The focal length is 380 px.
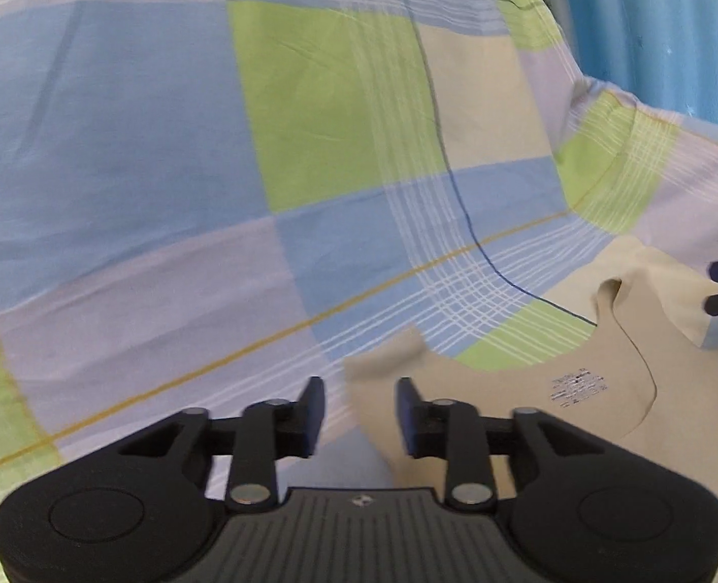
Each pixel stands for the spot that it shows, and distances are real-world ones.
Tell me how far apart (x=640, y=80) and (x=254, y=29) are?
643 millimetres

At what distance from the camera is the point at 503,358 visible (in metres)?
0.238

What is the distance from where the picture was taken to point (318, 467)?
0.594ft

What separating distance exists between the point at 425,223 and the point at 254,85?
169 millimetres

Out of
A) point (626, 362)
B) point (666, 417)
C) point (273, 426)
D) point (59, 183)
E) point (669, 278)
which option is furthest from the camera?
point (669, 278)

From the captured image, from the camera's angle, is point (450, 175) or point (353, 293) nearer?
point (353, 293)

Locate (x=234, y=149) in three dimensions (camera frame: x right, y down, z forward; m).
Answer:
(-0.071, -0.081, 0.197)

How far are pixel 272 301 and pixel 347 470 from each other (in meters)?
0.106

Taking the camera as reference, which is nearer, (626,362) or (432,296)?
(626,362)

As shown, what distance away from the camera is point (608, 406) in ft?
0.607

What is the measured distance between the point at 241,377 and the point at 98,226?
11.6cm

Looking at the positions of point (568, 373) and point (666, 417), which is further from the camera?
point (568, 373)

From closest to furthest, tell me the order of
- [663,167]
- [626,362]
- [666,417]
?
[666,417] < [626,362] < [663,167]

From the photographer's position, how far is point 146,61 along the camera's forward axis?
0.490 feet

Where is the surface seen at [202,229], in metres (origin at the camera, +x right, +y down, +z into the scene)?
(-0.085, -0.034, 0.190)

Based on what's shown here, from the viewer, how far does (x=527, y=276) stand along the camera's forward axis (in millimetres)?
318

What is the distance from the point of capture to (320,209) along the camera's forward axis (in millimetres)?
240

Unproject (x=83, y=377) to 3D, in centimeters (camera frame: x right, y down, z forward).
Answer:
(-14.1, 4.4, 15.1)

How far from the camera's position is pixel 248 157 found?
20.4 centimetres

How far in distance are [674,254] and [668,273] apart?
5.3cm

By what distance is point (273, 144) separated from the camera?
213mm

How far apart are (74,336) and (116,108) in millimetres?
117

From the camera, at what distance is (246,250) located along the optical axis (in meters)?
0.209
